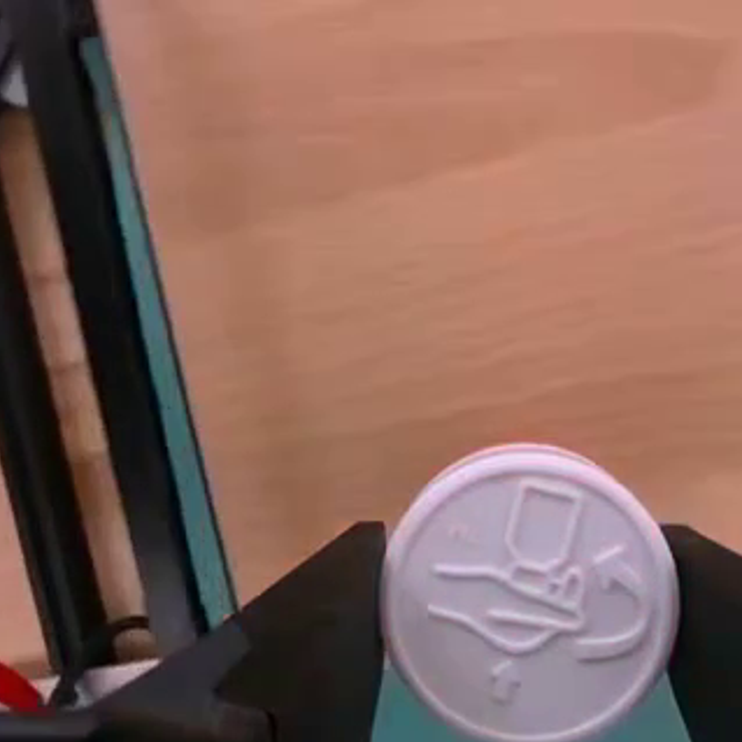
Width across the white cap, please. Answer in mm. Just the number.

36

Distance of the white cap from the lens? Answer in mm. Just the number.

91

